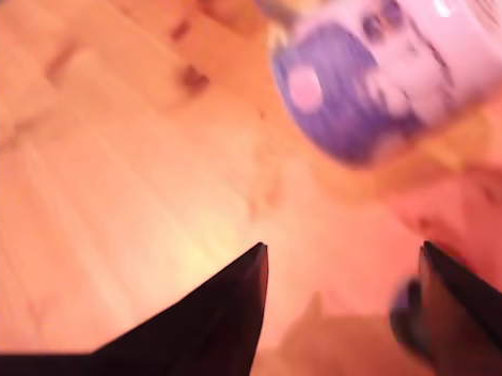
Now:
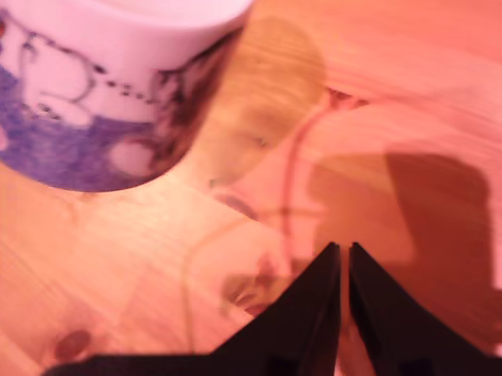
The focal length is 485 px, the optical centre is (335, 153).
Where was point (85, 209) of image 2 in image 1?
[265, 211]
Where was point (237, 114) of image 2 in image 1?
[463, 159]
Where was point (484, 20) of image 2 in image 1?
out of view
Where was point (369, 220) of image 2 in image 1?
out of view
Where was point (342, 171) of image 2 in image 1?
out of view
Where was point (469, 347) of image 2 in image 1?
on the gripper
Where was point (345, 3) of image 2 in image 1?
out of view
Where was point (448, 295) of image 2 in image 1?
out of view
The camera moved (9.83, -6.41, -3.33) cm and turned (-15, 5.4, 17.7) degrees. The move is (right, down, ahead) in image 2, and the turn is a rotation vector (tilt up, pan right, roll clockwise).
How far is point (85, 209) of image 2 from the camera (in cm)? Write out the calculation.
Same point in image 1: (265, 211)
Lens distortion: small
Without the rotation = (265, 211) rotated by (15, -5.4, -17.7) degrees = (220, 111)
Shift in x = 220 - 85 = 135 px
Pixels from centre = 220 - 335 = -115 px
Depth = (focal length * move right - pixels from centre * move ahead) / shift = (485 * 9.83 - (-115) * (-3.33)) / 135 = (4767.55 - 382.95) / 135 = 4384.6 / 135 = 32.5 cm
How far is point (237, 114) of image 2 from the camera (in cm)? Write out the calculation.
Same point in image 1: (463, 159)
Lens distortion: small
Without the rotation = (463, 159) rotated by (15, -5.4, -17.7) degrees = (396, -1)
Shift in x = 396 - 237 = 159 px
Pixels from centre = 396 - 335 = 61 px
Depth = (focal length * move right - pixels from centre * move ahead) / shift = (485 * 9.83 - 61 * (-3.33)) / 159 = (4767.55 - (-203.13)) / 159 = 4970.68 / 159 = 31.3 cm
